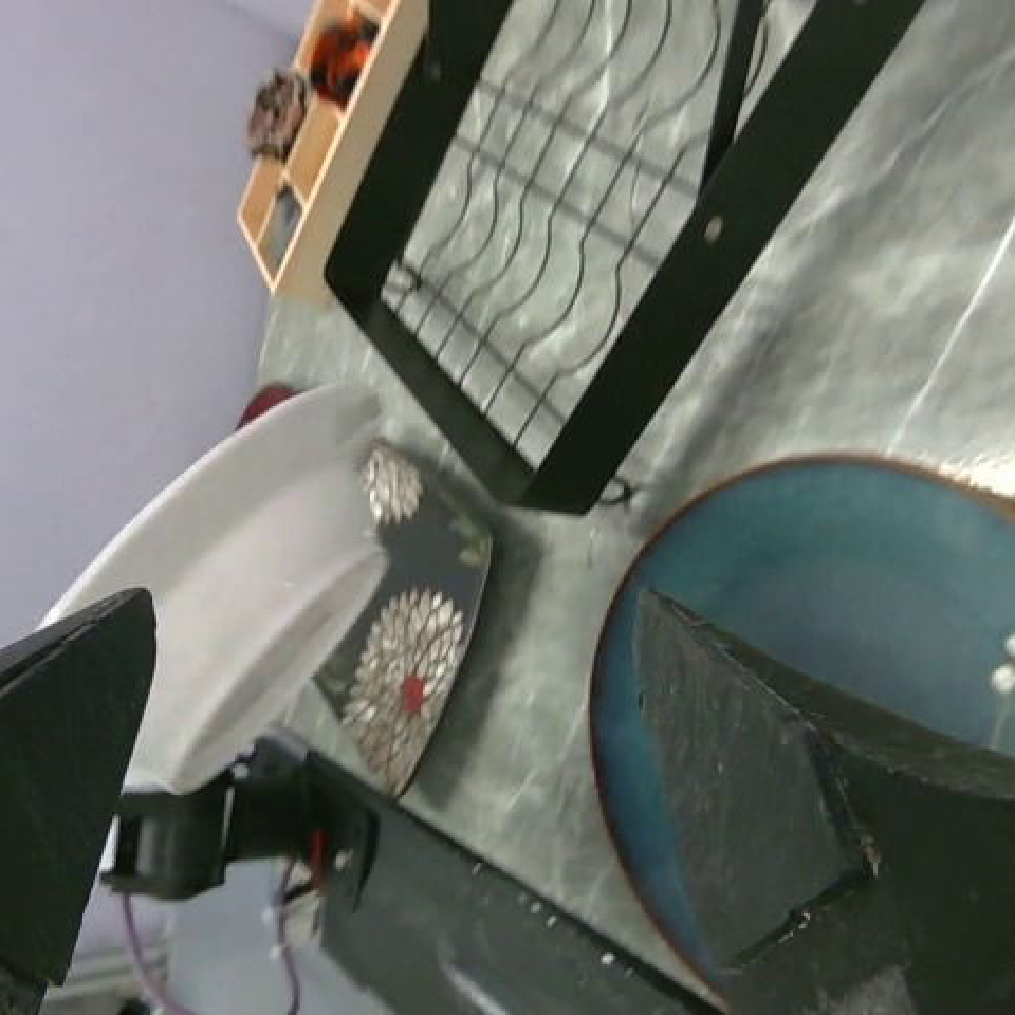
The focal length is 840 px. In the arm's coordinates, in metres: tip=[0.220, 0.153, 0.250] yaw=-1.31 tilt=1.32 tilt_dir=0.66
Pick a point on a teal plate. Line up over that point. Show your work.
Teal plate: pixel (903, 586)
Spot straight below the gripper: (994, 648)
Offset right in the image ≈ -0.027 m
Offset up in the image ≈ 0.024 m
Image right, in the arm's axes = (cos(yaw), sin(yaw)) = (cos(-1.31), sin(-1.31)) = (0.258, -0.966)
Image up, in the arm's axes = (-sin(yaw), cos(yaw)) = (0.966, 0.258)
Move = offset right · image right + offset up · image up = -0.027 · (0.258, -0.966) + 0.024 · (0.966, 0.258) = (0.016, 0.032) m
New position = tip + move = (0.220, 0.153) + (0.016, 0.032) = (0.236, 0.185) m
Distance to move = √(0.016² + 0.032²) = 0.036 m
Already lined up (within 0.02 m)? 0.036 ≥ 0.02, so no
